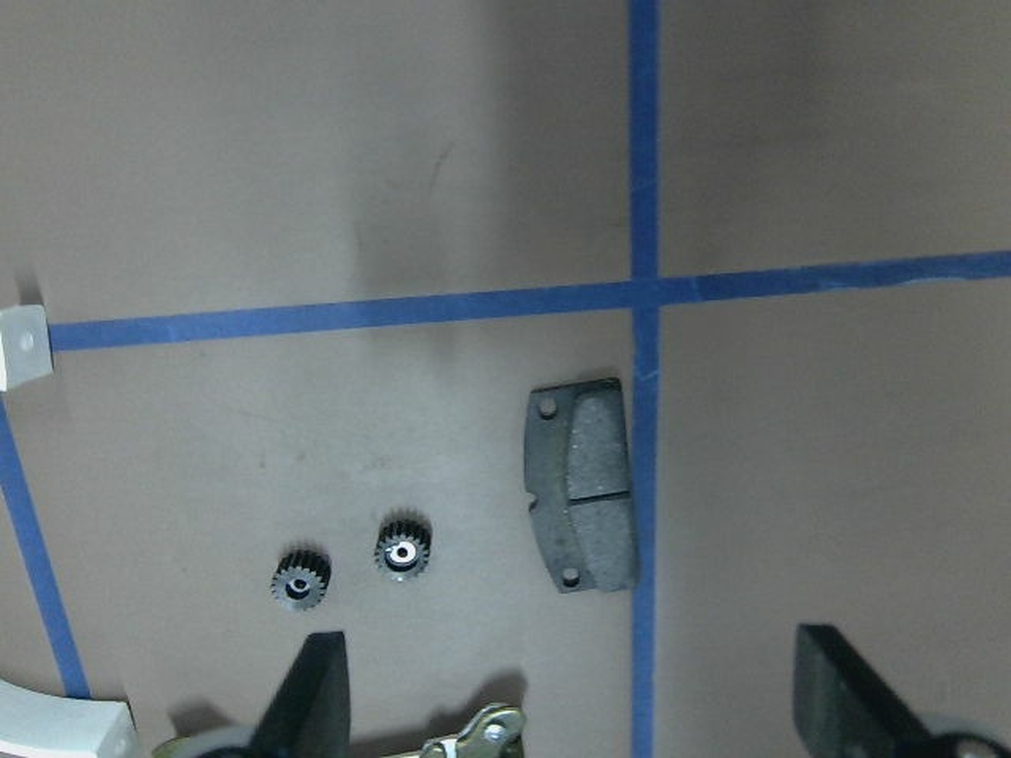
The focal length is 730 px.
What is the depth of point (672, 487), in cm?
29.5
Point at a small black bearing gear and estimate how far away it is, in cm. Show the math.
Position in the image: (405, 537)
Edge pixels: (402, 517), (402, 580)
Span in pixels = 580 - 517 = 63 px
Actual span ~ 2.5 cm
Distance from the camera = focal length * actual span / span in pixels = 730 * 2.5 / 63 = 29.0 cm
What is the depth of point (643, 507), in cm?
29.6
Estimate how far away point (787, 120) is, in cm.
25.2
